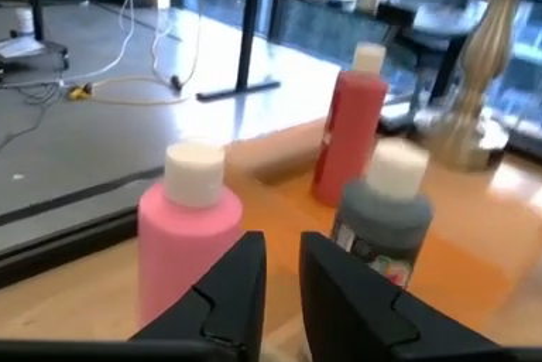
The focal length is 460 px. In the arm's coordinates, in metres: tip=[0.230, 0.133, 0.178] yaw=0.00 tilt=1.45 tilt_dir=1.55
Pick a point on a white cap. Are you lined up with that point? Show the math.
White cap: pixel (194, 160)
Where the gripper would land if lowered straight down: below the picture
Offset right in the picture ≈ -0.026 m
Offset up in the picture ≈ 0.091 m
Picture right, in the arm's axes = (cos(yaw), sin(yaw)) = (cos(0.00), sin(0.00)) = (1.000, 0.000)
Picture up, in the arm's axes = (-sin(yaw), cos(yaw)) = (0.000, 1.000)
Move = offset right * picture right + offset up * picture up = -0.026 * (1.000, 0.000) + 0.091 * (0.000, 1.000) = (-0.026, 0.091) m
Target = tip + move = (0.230, 0.133) + (-0.026, 0.091) = (0.204, 0.224) m
Length of the move = sqrt((-0.026)^2 + 0.091^2) = 0.095 m
Lined up (within 0.02 m)? 0.095 >= 0.02, so no
